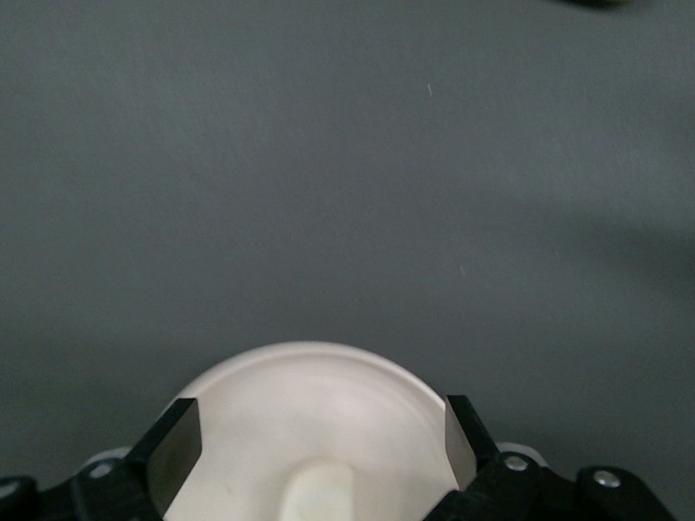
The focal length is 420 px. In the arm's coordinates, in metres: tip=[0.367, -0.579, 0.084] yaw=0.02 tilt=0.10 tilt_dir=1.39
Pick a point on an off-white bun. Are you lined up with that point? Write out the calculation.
Off-white bun: pixel (326, 495)
Where the gripper would land: (330, 373)
Offset right in the picture ≈ -0.004 m
Offset up in the picture ≈ -0.072 m
Picture right, in the arm's axes = (cos(yaw), sin(yaw)) = (cos(0.02), sin(0.02)) = (1.000, 0.020)
Picture up, in the arm's axes = (-sin(yaw), cos(yaw)) = (-0.020, 1.000)
Move = offset right * picture right + offset up * picture up = -0.004 * (1.000, 0.020) + (-0.072) * (-0.020, 1.000) = (-0.003, -0.072) m
Target = tip + move = (0.367, -0.579) + (-0.003, -0.072) = (0.364, -0.651) m
Distance to move = sqrt((-0.003)^2 + (-0.072)^2) = 0.072 m
Lined up (within 0.02 m)? 0.072 >= 0.02, so no
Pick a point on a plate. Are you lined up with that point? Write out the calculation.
Plate: pixel (304, 391)
Where the gripper would land: (330, 373)
Offset right in the picture ≈ -0.016 m
Offset up in the picture ≈ -0.011 m
Picture right, in the arm's axes = (cos(yaw), sin(yaw)) = (cos(0.02), sin(0.02)) = (1.000, 0.020)
Picture up, in the arm's axes = (-sin(yaw), cos(yaw)) = (-0.020, 1.000)
Move = offset right * picture right + offset up * picture up = -0.016 * (1.000, 0.020) + (-0.011) * (-0.020, 1.000) = (-0.016, -0.011) m
Target = tip + move = (0.367, -0.579) + (-0.016, -0.011) = (0.351, -0.590) m
Distance to move = sqrt((-0.016)^2 + (-0.011)^2) = 0.019 m
Lined up (within 0.02 m)? 0.019 < 0.02, so yes
